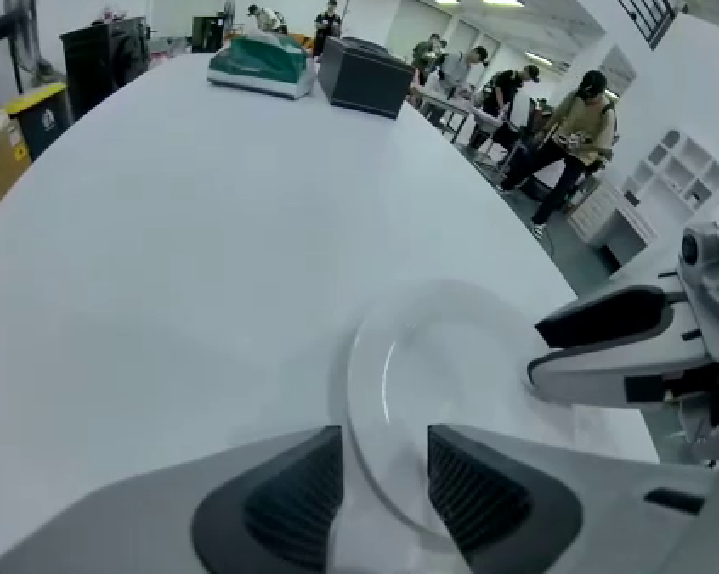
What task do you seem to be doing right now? I seem to be gripping or handling a white plate on a white table.
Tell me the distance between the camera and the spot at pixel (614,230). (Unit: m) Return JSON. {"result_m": 2.354}
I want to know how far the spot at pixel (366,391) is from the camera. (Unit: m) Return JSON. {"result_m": 0.125}
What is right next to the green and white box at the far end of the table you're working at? A dark grey or black box
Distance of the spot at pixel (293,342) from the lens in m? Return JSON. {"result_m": 0.134}
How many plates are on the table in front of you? One plate
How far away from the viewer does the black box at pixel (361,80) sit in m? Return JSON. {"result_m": 0.364}
